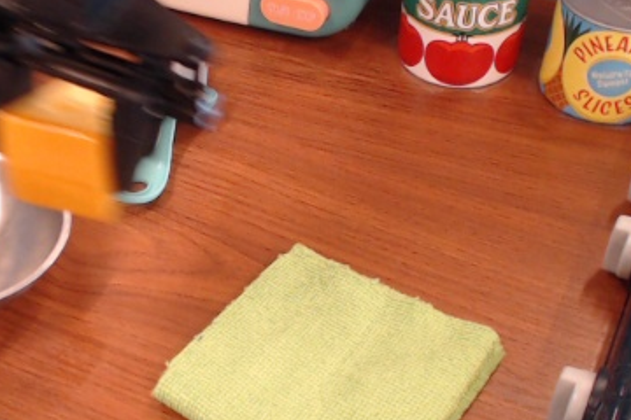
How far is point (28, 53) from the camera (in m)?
0.359
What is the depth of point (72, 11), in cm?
32.9
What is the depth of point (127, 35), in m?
0.334
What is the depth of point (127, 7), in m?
0.344
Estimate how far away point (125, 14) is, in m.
0.341
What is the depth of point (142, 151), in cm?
35.5
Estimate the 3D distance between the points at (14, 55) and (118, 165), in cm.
5.1
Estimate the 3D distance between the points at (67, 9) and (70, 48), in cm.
2.9
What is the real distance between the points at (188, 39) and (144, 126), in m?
0.032
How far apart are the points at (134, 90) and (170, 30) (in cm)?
2.2
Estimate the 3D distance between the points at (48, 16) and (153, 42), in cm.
3.4
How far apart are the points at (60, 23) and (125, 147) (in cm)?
4.7
